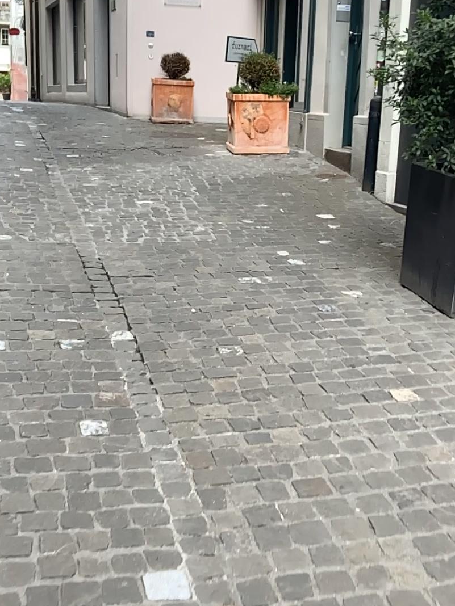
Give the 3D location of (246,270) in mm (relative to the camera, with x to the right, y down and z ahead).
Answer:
(96, -168, 4699)

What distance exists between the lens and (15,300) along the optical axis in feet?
13.2

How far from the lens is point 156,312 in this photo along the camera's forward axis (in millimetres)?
3995

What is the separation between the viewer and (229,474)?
264 cm

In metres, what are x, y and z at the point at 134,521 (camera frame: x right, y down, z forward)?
(-0.24, 0.58, 2.39)

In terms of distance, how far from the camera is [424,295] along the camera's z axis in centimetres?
413

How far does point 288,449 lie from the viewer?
2.79 meters

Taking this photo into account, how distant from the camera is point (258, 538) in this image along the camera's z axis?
7.65 feet

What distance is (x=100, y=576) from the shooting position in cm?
214

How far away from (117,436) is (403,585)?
108 centimetres

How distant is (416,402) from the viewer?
10.2ft

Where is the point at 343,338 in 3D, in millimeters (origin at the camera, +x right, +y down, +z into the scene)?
(479, 146, 3704)

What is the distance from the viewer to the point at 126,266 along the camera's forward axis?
15.5 feet
